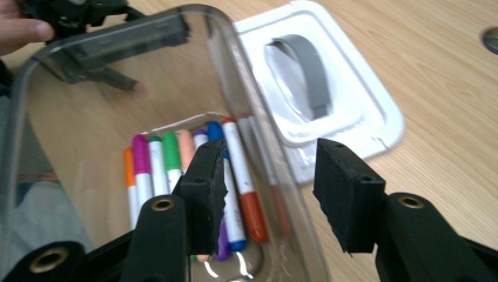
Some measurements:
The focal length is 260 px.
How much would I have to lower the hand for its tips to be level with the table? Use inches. 6.2 inches
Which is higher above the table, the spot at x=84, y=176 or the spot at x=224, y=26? the spot at x=224, y=26
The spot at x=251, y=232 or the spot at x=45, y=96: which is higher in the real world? the spot at x=45, y=96
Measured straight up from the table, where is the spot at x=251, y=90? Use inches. 5.0 inches
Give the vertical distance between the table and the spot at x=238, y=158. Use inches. 0.7 inches
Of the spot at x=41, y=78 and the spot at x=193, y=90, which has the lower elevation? the spot at x=193, y=90
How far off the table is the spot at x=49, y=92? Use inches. 4.3 inches
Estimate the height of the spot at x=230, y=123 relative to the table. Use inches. 0.7 inches
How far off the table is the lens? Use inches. 10.4 inches
